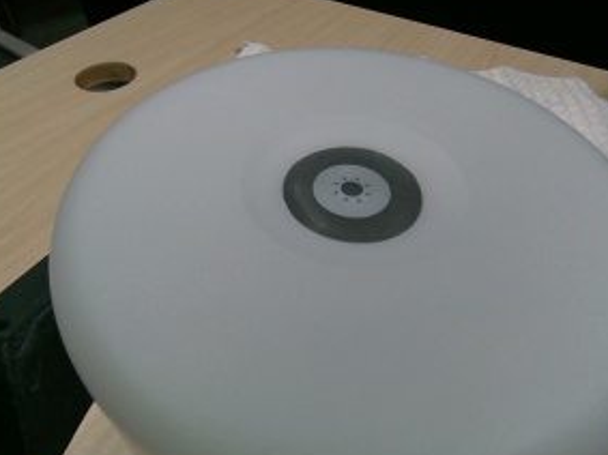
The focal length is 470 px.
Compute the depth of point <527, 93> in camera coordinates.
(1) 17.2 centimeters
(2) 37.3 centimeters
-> 2
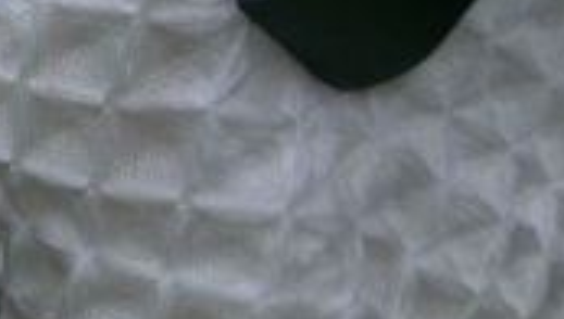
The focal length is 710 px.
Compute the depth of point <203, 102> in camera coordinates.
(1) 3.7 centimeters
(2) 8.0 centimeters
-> 2
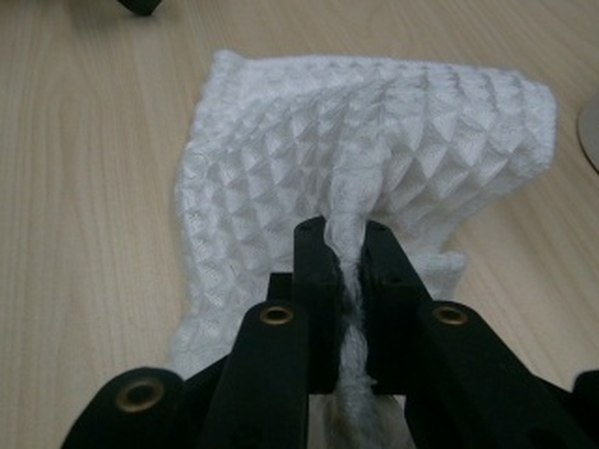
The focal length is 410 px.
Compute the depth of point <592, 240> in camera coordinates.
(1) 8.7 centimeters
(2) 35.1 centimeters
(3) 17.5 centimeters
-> 3
